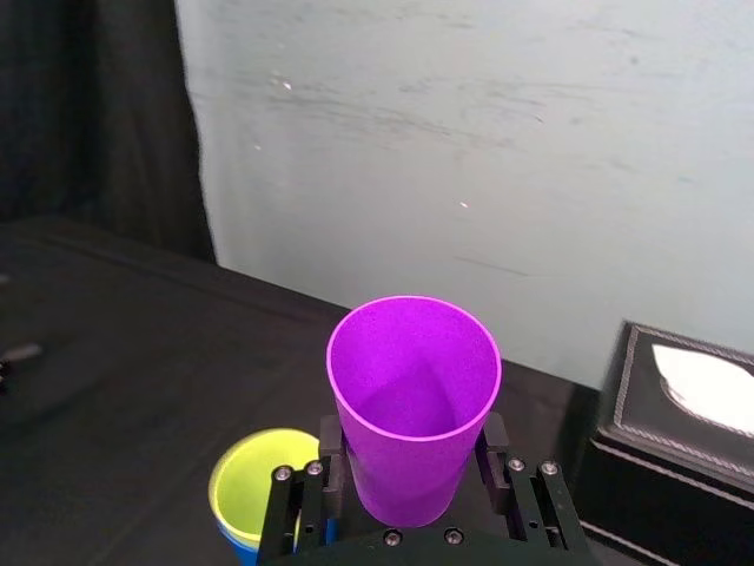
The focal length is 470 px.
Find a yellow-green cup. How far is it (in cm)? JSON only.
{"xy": [242, 474], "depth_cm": 25.4}
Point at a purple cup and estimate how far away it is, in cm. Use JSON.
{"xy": [415, 366], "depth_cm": 18.8}
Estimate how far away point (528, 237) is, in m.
0.658
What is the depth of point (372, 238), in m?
0.802
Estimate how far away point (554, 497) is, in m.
0.145
